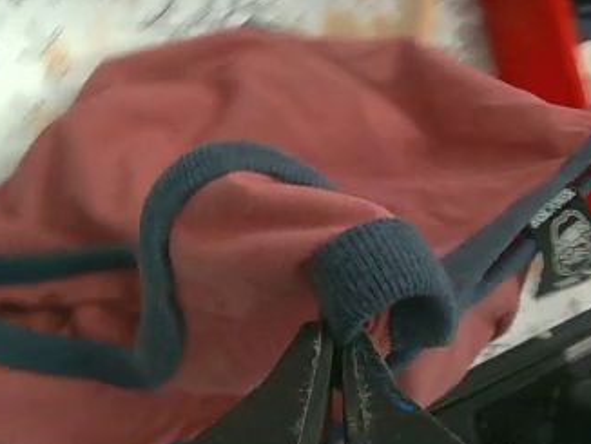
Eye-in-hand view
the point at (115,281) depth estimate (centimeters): 29.4
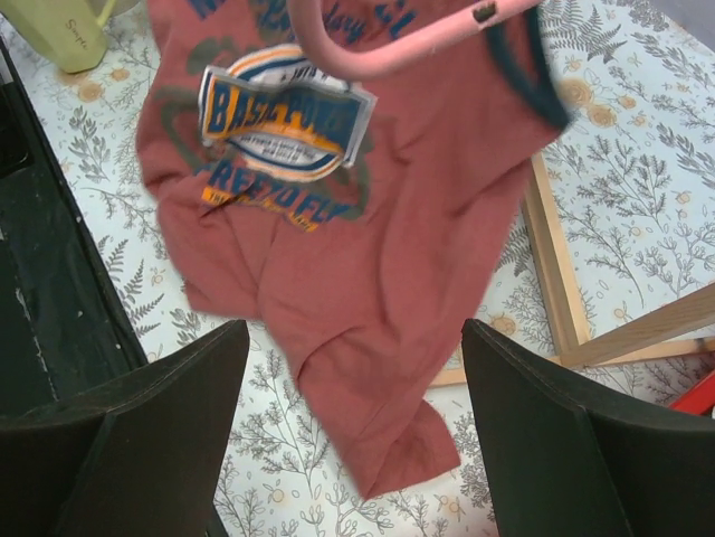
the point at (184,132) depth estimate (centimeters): 39.1
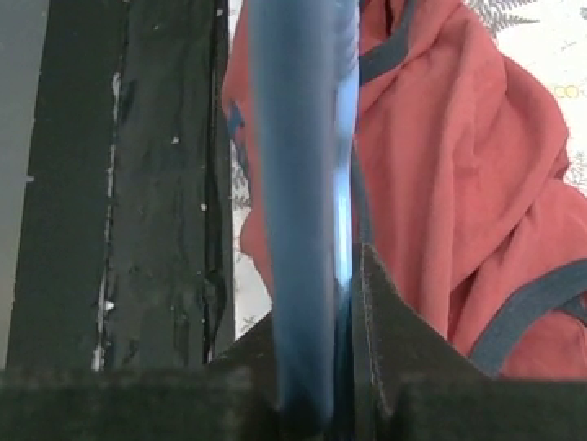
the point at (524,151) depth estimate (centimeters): 33.2
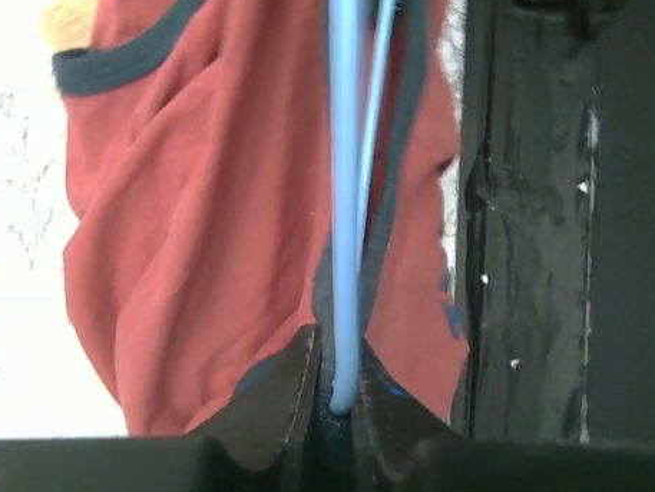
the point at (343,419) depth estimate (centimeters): 10.3
